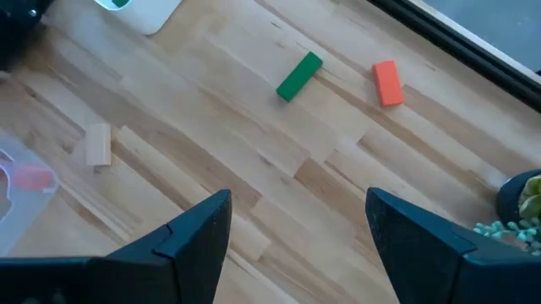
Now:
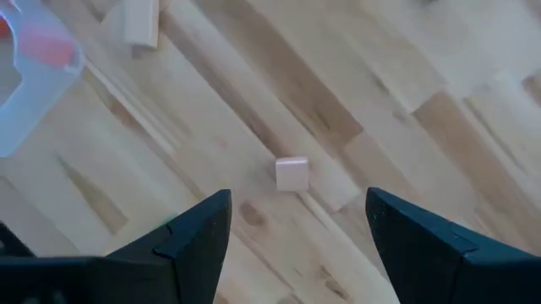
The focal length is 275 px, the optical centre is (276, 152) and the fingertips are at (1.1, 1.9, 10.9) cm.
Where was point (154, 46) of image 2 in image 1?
[108, 163]
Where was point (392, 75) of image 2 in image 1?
[274, 154]
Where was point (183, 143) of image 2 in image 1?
[135, 229]
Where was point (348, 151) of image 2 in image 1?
[254, 213]
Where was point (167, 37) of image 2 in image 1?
[117, 156]
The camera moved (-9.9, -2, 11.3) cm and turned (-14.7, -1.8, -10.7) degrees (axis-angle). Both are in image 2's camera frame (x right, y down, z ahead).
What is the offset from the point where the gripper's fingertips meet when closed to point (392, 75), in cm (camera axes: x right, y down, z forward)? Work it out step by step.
In image 1: (274, 154)
Lens distortion: small
With the camera's turn undone = (274, 154) rotated by (14.7, 1.8, 10.7) degrees = (289, 83)
Disparity in x = 289 - 392 = -103 px
Pixels from centre = 289 - 276 = 13 px
Depth = (focal length * move right - pixels from centre * move ahead) / disparity = (275 * (-9.9) - 13 * 11.3) / (-103) = (-2722.5 - 146.9) / (-103) = -2869.4 / (-103) = 27.9 cm
Right of the camera ≈ 11.9 cm
Down from the camera ≈ -7.9 cm
Offset = (right, down, depth) - fingertips = (11.9, -7.9, 27.9) - (1.1, 1.9, 10.9) = (10.8, -9.8, 17.0) cm
Between the fingers? no
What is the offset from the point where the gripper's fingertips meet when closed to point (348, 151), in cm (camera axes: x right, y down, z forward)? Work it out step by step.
In image 1: (254, 213)
Lens distortion: small
With the camera's turn undone = (254, 213) rotated by (14.7, 1.8, 10.7) degrees = (259, 138)
Disparity in x = 259 - 348 = -89 px
Pixels from centre = 259 - 276 = -17 px
Depth = (focal length * move right - pixels from centre * move ahead) / disparity = (275 * (-9.9) - (-17) * 11.3) / (-89) = (-2722.5 - (-192.1)) / (-89) = -2530.4 / (-89) = 28.4 cm
Right of the camera = (x - centre x) * depth / focal length = (348 - 276) * 28.4 / 275 = 7.4 cm
Down from the camera = (y - centre y) * depth / focal length = (151 - 152) * 28.4 / 275 = -0.1 cm
Offset = (right, down, depth) - fingertips = (7.4, -0.1, 28.4) - (1.1, 1.9, 10.9) = (6.3, -2.0, 17.5) cm
Between the fingers? no
